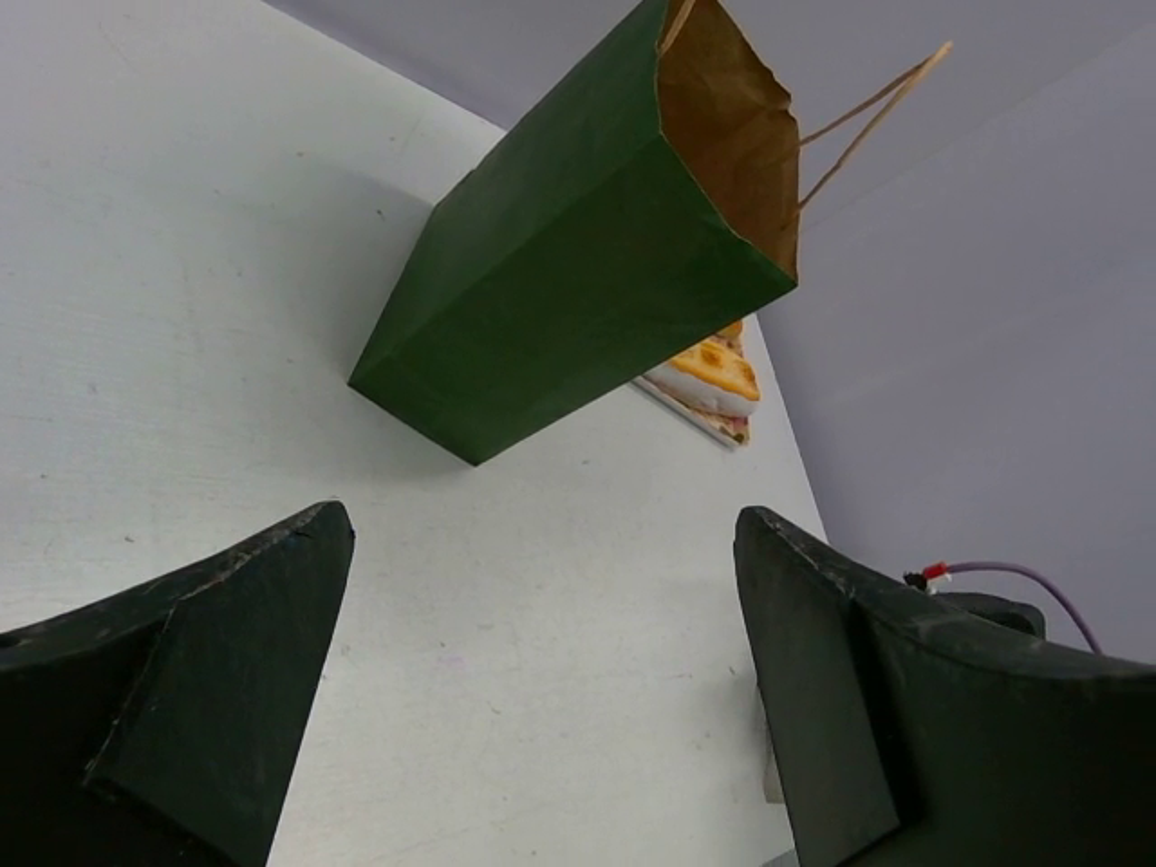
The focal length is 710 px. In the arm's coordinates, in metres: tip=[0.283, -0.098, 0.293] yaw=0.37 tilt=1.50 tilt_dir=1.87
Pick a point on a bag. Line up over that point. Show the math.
Bag: pixel (624, 226)
Spot straight below the gripper: (131, 721)
Offset right in the picture ≈ 0.083 m
Offset up in the picture ≈ 0.197 m
Picture right, in the arm's axes = (cos(yaw), sin(yaw)) = (cos(0.37), sin(0.37)) = (0.932, 0.362)
Picture up, in the arm's axes = (-sin(yaw), cos(yaw)) = (-0.362, 0.932)
Move = offset right · picture right + offset up · picture up = 0.083 · (0.932, 0.362) + 0.197 · (-0.362, 0.932) = (0.006, 0.214) m
Goal = tip + move = (0.283, -0.098) + (0.006, 0.214) = (0.289, 0.116) m
Distance to move = √(0.006² + 0.214²) = 0.214 m
Lined up already (within 0.02 m)? 0.214 ≥ 0.02, so no
